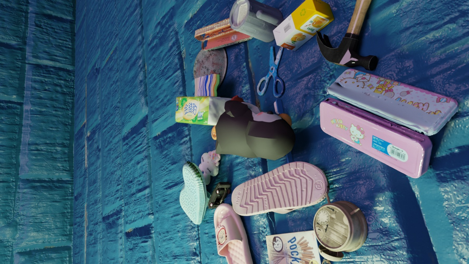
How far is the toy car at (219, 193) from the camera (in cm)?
93.4
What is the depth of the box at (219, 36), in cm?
93.7
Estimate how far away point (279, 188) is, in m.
0.702
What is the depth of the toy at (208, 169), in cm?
98.6
